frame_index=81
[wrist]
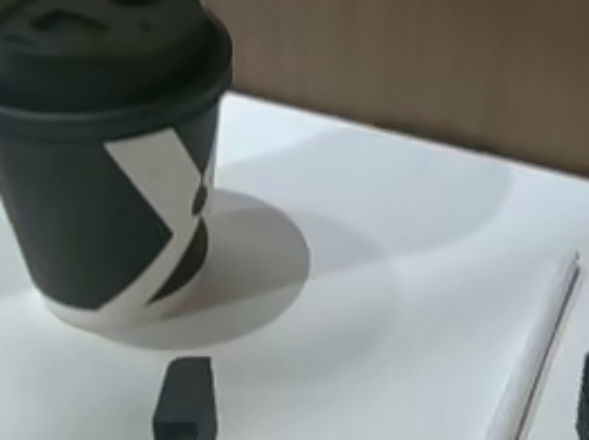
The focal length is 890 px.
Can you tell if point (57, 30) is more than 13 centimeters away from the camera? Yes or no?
Yes.
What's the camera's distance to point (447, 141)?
Somewhere near 42.8 centimeters.
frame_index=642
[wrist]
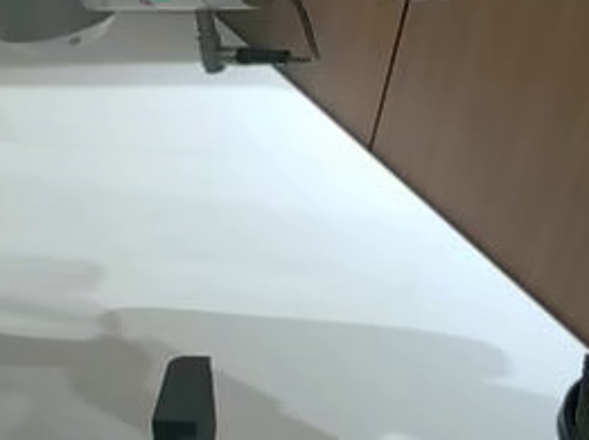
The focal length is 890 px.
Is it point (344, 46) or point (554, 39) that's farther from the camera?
Point (344, 46) sits farther back.
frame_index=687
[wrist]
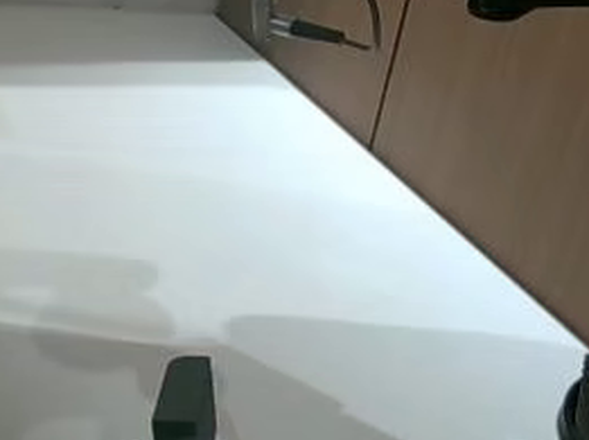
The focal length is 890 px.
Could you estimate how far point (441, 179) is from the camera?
Looks like 73.0 centimeters.
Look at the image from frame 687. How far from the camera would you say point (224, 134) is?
Approximately 78.4 centimeters.
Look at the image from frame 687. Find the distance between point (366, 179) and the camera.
Estimated at 75.9 centimeters.
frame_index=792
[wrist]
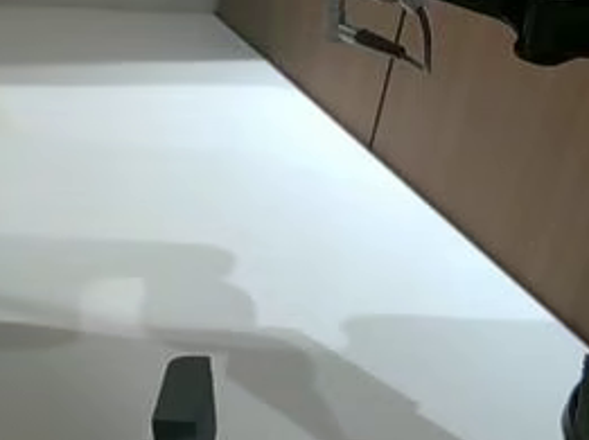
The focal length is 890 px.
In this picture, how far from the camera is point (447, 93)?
Estimated at 71.0 centimeters.
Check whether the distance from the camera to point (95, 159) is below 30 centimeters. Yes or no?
No.
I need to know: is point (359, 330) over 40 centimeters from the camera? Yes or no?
Yes.
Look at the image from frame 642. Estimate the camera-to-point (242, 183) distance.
Maybe 71.0 centimeters.
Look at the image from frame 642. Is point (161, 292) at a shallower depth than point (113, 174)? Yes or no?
Yes.
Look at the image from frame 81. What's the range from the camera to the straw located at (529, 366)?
Roughly 30.9 centimeters from the viewpoint.
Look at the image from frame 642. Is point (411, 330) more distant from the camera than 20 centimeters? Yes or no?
Yes.
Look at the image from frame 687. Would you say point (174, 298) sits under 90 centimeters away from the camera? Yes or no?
Yes.
